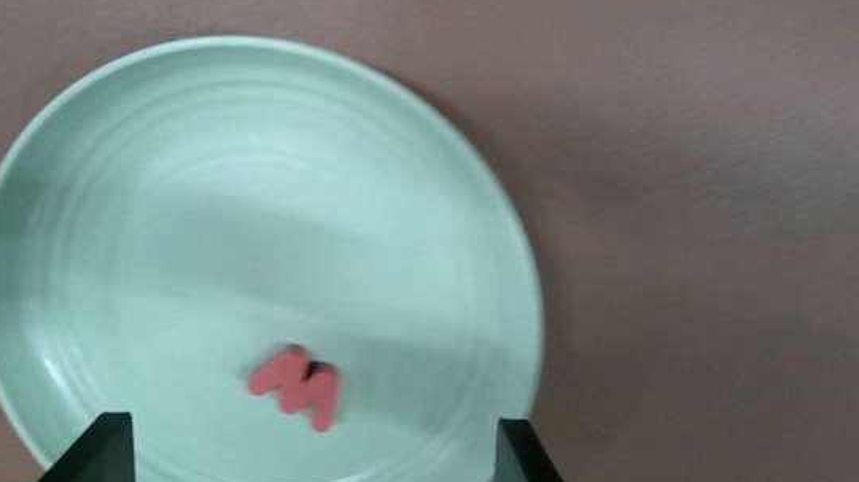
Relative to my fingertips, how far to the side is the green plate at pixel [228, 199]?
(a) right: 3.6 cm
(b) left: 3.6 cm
b
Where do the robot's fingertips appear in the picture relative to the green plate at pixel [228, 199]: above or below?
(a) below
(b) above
a
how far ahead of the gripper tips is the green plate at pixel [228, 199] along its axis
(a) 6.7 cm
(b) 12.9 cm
a
